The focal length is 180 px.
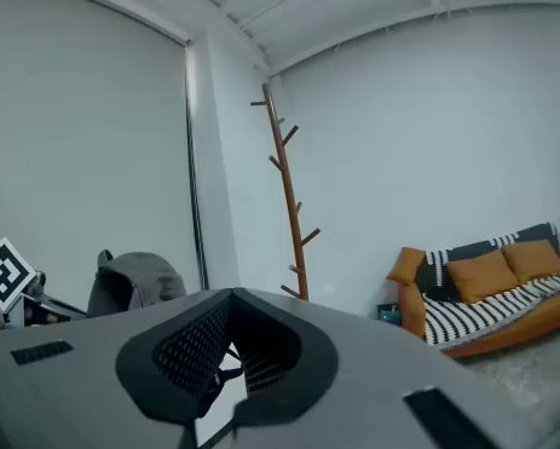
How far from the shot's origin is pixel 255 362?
8.7cm

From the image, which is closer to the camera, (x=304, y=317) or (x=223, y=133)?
(x=304, y=317)

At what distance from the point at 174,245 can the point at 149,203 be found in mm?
250

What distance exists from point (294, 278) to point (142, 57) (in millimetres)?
1916

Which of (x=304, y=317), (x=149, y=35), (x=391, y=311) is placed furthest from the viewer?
(x=391, y=311)

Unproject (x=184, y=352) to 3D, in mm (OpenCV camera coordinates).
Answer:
(-37, 56, 64)

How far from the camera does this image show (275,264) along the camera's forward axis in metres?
1.251

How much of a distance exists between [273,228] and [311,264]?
722 millimetres

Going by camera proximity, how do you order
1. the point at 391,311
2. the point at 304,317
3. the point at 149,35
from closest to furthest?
the point at 304,317 < the point at 149,35 < the point at 391,311

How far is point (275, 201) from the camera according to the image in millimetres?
1340

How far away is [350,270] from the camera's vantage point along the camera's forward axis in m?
1.674

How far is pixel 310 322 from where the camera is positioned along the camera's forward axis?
0.076 metres

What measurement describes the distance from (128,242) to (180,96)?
0.929 metres

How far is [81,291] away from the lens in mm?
434

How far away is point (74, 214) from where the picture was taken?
16.49 inches

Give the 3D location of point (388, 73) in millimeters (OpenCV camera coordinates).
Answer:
(1046, -1266, 1240)

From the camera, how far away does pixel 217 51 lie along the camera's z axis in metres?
0.853

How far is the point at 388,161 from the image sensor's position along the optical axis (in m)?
1.412

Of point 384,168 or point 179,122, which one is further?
point 384,168

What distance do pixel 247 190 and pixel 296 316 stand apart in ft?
3.230

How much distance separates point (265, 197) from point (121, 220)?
33.68 inches

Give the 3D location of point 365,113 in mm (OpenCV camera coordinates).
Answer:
(792, -929, 1402)
